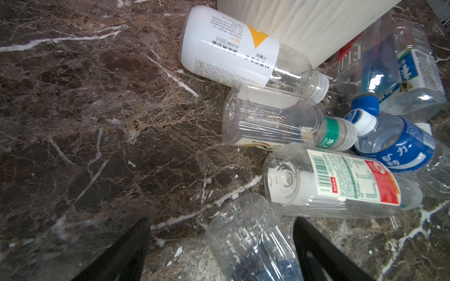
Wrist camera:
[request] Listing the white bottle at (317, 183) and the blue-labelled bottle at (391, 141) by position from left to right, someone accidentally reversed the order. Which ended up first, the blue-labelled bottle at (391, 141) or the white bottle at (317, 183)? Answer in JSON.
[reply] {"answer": "the blue-labelled bottle"}
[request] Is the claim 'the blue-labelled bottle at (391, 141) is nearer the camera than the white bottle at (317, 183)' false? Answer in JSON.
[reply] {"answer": "yes"}
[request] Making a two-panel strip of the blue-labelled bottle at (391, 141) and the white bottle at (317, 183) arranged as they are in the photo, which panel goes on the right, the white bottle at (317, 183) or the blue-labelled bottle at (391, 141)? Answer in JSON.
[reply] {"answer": "the blue-labelled bottle"}
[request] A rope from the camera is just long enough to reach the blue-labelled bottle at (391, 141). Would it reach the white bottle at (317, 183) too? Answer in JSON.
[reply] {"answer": "yes"}
